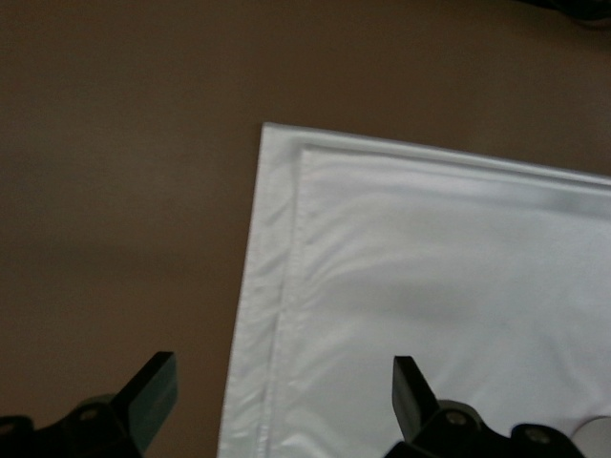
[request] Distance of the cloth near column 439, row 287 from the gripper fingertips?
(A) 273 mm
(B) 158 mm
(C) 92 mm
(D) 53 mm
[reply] (A)
